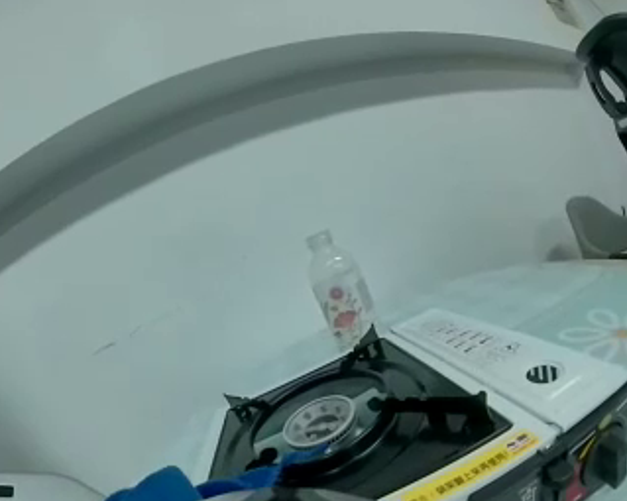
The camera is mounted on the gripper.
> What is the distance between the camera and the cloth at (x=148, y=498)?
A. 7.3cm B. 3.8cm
A. 7.3cm
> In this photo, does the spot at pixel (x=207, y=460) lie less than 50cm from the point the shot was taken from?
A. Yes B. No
A. Yes
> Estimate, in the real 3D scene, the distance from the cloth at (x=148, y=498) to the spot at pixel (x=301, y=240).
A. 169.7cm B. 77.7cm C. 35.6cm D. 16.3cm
B. 77.7cm
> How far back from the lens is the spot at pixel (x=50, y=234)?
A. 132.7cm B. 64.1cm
B. 64.1cm
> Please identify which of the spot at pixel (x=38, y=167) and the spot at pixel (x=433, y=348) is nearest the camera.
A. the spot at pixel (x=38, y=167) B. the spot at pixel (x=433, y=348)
B. the spot at pixel (x=433, y=348)
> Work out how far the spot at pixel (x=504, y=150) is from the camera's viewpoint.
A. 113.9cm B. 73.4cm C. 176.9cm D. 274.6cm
A. 113.9cm
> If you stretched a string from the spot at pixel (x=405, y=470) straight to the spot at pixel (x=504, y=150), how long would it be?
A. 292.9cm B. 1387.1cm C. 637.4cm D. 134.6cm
D. 134.6cm
